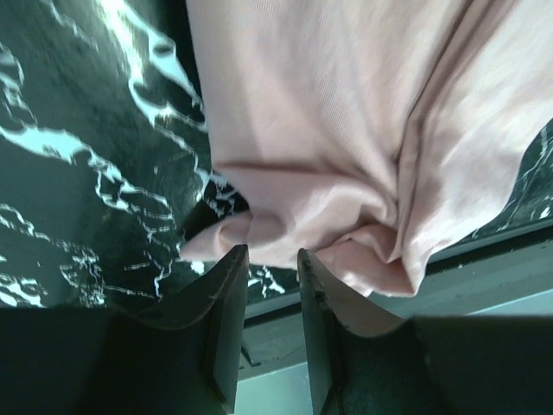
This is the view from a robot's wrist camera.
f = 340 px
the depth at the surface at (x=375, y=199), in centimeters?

17.7

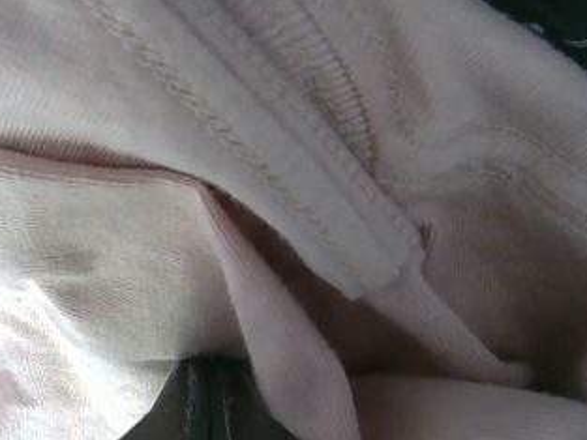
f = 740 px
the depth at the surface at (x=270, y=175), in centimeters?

9.9

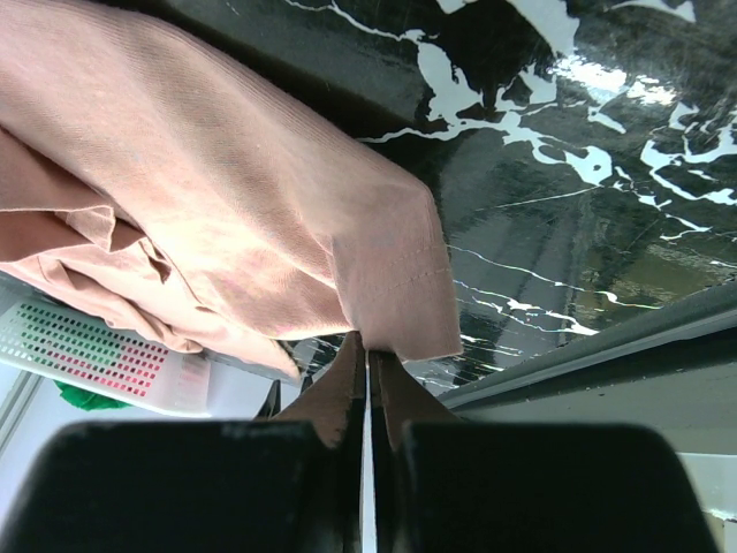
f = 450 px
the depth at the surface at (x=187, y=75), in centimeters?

9.8

